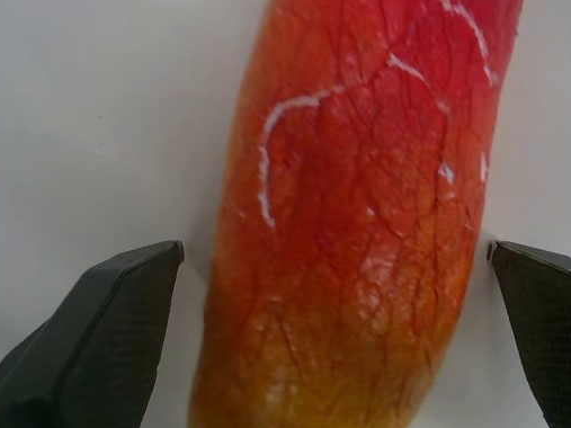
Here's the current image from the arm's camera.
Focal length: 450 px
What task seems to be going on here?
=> Grasping a long, colorful object
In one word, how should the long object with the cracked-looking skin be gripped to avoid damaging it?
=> Gently
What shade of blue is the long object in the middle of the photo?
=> The long object isn't blue; it is red shading into orange.
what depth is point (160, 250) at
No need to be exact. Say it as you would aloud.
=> Eight centimetres.
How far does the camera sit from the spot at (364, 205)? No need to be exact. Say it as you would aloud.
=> Seven centimetres.
